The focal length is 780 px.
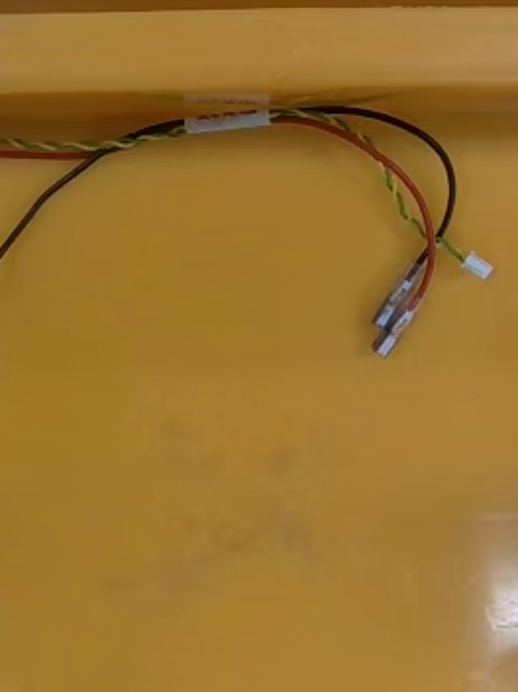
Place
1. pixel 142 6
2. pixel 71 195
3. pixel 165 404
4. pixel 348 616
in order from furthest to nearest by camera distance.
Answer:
pixel 348 616, pixel 165 404, pixel 71 195, pixel 142 6

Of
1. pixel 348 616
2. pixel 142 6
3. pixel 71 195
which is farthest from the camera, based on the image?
pixel 348 616

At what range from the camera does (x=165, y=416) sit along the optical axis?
9.86 inches

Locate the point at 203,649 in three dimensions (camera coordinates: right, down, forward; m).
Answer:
(-0.021, 0.112, 0.277)

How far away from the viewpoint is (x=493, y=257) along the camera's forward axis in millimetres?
245

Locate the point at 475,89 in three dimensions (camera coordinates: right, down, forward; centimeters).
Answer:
(4.6, -5.5, 17.2)

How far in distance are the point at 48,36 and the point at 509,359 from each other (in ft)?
0.562

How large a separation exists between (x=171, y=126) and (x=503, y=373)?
0.428ft

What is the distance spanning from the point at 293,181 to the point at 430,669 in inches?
7.36

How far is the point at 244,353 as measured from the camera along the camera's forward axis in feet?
0.809

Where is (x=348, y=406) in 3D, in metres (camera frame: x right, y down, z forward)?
(0.029, 0.020, 0.255)

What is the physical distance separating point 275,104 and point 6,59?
0.073m

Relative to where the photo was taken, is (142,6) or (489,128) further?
(489,128)

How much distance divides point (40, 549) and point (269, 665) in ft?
0.313

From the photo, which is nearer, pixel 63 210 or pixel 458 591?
pixel 63 210

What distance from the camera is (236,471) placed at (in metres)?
0.258

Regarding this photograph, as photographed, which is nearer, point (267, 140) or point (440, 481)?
point (267, 140)

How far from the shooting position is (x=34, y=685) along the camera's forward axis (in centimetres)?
27.7

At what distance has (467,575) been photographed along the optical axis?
0.277 m

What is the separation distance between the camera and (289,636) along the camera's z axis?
0.279m

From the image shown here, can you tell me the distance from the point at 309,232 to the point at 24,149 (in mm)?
87

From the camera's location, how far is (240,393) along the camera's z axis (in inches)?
9.85

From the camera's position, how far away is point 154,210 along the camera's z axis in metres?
0.232
